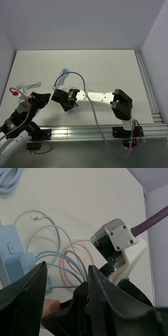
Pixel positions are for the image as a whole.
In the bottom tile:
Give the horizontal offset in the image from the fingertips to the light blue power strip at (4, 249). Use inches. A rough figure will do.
4 left

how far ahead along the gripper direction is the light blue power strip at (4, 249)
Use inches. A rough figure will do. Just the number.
4

